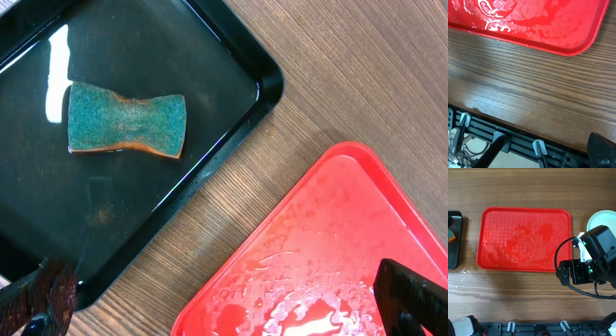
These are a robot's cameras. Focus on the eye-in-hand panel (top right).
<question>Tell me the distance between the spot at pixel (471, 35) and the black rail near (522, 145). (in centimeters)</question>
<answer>30.2cm</answer>
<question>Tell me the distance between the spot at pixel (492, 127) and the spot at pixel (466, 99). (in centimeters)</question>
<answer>10.8cm</answer>
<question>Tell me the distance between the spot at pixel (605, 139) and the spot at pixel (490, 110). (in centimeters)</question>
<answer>34.1cm</answer>
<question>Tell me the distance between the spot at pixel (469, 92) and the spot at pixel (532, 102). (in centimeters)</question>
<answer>17.4cm</answer>
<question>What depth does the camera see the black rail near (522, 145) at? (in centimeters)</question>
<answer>37.5cm</answer>
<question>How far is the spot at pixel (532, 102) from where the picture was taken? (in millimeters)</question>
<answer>356mm</answer>
